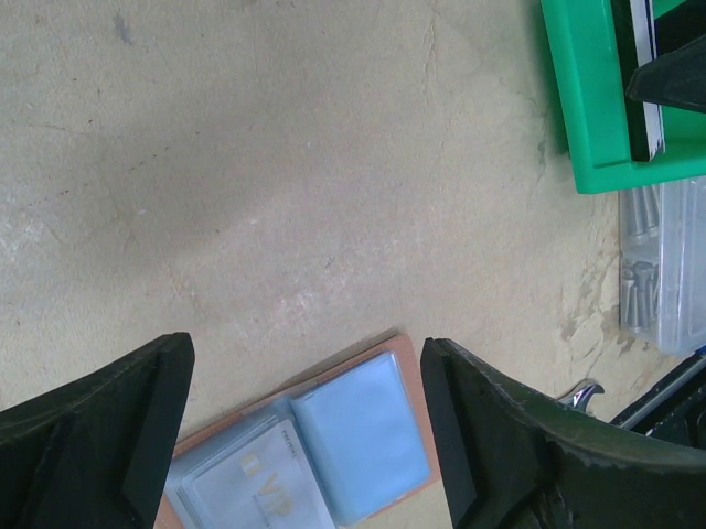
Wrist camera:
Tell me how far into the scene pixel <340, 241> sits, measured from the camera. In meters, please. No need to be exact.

0.25 metres

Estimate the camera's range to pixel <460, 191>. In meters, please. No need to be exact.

0.28 metres

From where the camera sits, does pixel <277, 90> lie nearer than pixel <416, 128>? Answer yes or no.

Yes

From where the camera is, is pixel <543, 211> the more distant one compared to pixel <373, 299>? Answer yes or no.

Yes

